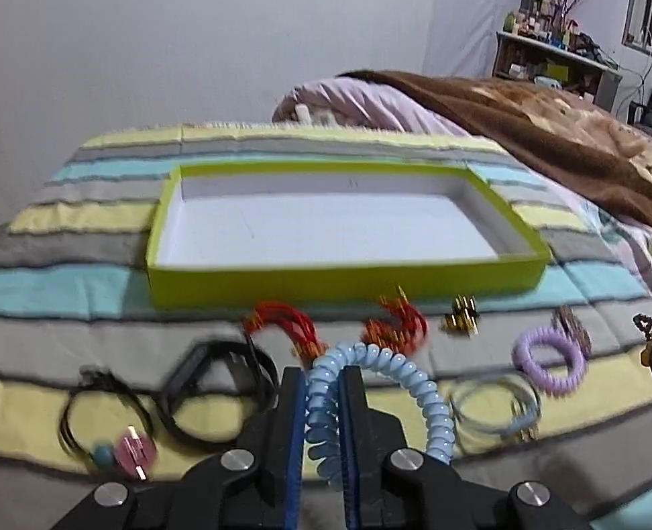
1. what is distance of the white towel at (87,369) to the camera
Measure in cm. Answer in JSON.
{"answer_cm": null}
2. striped blanket visible? Answer in JSON.
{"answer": true}
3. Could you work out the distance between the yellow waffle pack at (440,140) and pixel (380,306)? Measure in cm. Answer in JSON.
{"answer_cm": null}
